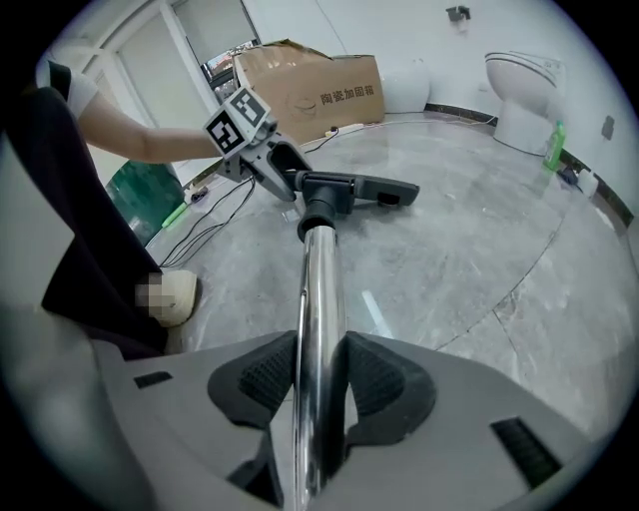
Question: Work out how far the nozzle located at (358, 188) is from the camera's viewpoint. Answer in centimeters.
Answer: 22.2 cm

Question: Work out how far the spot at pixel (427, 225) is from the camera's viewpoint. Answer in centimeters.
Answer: 20.3 cm

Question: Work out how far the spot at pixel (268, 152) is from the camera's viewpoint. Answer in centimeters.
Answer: 21.4 cm

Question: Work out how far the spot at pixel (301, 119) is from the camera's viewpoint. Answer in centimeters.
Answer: 68.6 cm

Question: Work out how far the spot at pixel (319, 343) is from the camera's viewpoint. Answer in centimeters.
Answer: 9.7 cm

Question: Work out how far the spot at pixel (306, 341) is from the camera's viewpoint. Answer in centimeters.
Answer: 9.8 cm

